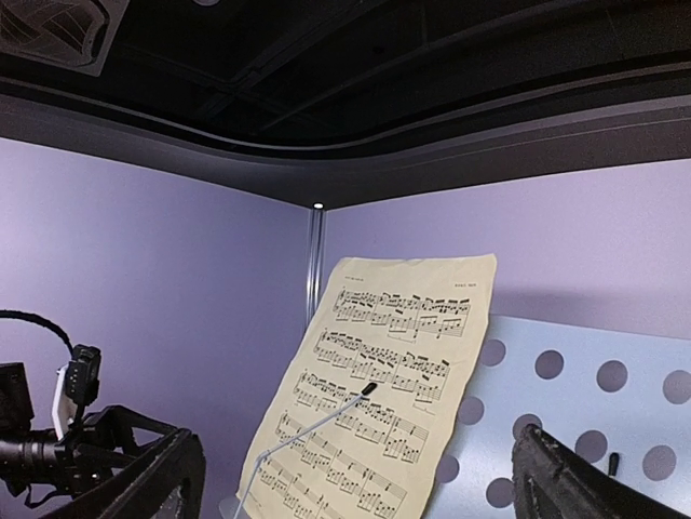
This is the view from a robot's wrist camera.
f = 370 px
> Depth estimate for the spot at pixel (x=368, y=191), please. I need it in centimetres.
332.1 cm.
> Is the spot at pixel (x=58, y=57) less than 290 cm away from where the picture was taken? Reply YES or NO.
YES.
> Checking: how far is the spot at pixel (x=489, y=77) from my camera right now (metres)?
2.118 m.
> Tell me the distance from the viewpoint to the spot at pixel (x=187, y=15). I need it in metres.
2.113 m.
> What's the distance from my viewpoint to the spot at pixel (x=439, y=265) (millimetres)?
292 mm.
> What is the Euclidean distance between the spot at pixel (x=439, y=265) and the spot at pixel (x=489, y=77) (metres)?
2.344 m.
